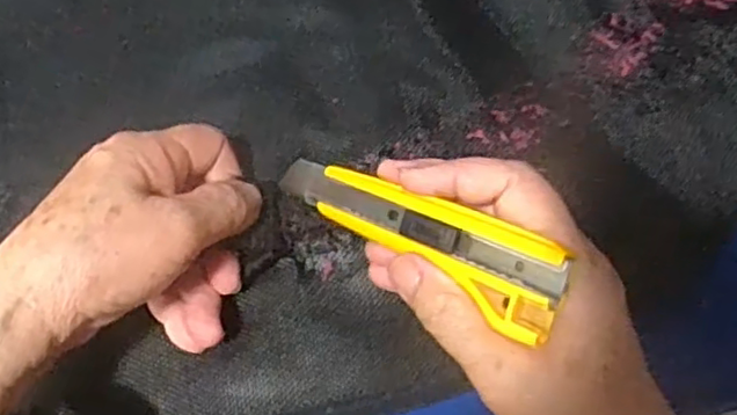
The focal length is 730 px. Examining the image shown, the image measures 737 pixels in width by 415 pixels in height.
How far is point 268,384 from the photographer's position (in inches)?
13.45

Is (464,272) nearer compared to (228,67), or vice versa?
(464,272)

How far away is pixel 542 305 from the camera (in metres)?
0.27

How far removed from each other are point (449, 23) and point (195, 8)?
14.5 cm

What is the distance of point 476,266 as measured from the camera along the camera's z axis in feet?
0.96

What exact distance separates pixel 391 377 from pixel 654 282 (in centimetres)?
14.5

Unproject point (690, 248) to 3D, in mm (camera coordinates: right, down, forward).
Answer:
(162, 21, 368)

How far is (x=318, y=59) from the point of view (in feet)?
1.34

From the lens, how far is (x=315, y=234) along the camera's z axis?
0.36 meters

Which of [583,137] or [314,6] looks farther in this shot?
[314,6]

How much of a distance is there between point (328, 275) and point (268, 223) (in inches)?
1.58

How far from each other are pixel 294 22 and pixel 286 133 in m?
0.07

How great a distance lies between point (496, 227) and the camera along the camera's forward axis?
290 millimetres

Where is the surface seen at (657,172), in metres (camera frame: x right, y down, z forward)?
(0.146, -0.018, 0.368)

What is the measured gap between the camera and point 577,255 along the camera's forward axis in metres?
0.28

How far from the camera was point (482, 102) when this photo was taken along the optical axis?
0.38 meters

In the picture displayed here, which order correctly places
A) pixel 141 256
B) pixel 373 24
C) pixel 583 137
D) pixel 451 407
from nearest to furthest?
1. pixel 141 256
2. pixel 451 407
3. pixel 583 137
4. pixel 373 24

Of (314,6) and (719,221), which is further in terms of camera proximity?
(314,6)

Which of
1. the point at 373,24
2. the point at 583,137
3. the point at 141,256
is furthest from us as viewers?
the point at 373,24

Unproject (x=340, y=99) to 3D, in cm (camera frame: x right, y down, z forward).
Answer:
(-1.5, -5.9, 39.4)

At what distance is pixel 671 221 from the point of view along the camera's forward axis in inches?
14.56

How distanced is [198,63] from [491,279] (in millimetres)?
216

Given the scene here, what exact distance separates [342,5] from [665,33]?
180 millimetres
